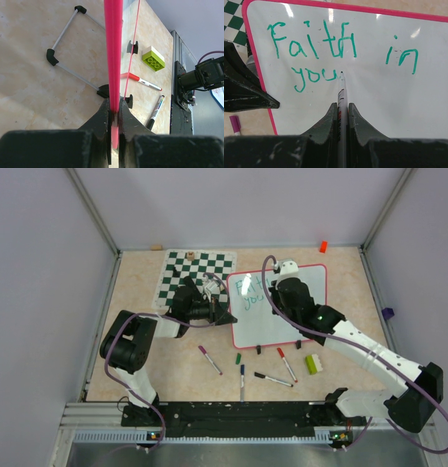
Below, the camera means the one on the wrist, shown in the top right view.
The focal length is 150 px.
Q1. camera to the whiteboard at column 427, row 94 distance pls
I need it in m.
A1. 0.216 metres

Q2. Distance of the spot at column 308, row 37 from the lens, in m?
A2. 0.202 metres

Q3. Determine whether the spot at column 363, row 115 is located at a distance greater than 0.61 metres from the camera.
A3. nope

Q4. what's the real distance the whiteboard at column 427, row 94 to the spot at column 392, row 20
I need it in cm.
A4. 12.3 centimetres

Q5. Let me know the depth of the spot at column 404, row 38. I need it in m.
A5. 0.181 metres

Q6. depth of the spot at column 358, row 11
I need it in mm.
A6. 175 millimetres

